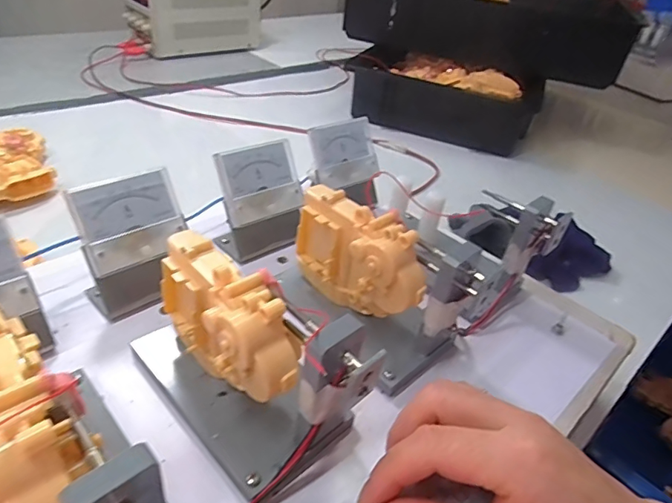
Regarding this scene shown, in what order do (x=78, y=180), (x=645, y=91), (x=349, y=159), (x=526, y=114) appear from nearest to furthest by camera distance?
(x=349, y=159) < (x=78, y=180) < (x=526, y=114) < (x=645, y=91)

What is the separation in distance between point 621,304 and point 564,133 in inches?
42.34

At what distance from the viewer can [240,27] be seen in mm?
1079

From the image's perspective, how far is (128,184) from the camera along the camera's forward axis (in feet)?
1.00

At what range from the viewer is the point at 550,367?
0.33m

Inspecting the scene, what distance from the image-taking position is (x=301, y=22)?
1357mm

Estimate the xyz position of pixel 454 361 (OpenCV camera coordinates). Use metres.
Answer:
(0.078, 0.073, 0.318)

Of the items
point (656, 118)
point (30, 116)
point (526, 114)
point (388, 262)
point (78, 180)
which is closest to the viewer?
point (388, 262)

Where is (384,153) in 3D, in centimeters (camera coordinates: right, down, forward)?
(7.5, -15.3, 74.5)

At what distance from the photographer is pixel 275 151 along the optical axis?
0.38 meters

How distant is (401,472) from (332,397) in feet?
0.15

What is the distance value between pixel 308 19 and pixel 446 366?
1280 mm

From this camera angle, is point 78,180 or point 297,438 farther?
point 78,180

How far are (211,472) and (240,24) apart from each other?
1.06 meters

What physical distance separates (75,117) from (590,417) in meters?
0.77

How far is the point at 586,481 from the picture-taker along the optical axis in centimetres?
20.5

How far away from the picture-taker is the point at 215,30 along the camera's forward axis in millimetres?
1045

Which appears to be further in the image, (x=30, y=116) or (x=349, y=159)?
(x=30, y=116)

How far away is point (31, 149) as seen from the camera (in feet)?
1.84

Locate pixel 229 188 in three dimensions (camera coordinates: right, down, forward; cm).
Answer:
(-7.8, -4.6, 34.8)

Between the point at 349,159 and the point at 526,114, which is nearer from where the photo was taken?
the point at 349,159

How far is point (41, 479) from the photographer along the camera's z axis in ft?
0.51

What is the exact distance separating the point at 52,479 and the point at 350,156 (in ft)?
1.11
